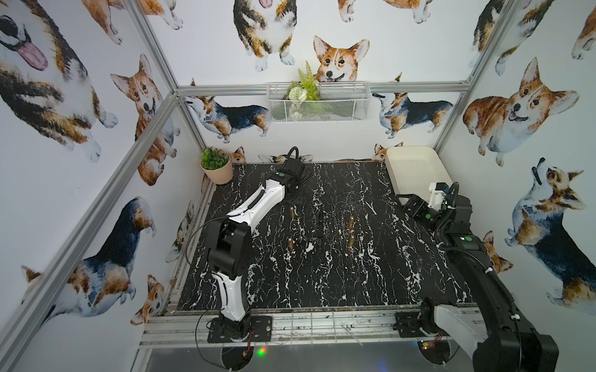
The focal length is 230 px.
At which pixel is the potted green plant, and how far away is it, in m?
(216, 163), 1.050 m
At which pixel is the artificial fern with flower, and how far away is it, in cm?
(306, 89), 83.1 cm
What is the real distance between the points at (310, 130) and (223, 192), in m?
0.519
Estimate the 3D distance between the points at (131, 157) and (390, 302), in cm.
95.0
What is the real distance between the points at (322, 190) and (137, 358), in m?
0.874
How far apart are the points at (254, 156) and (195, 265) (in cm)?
60.0
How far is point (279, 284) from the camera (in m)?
0.841
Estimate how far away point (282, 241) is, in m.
0.954
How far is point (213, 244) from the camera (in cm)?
50.9
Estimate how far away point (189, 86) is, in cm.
92.9
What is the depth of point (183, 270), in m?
0.899
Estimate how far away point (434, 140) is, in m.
1.186
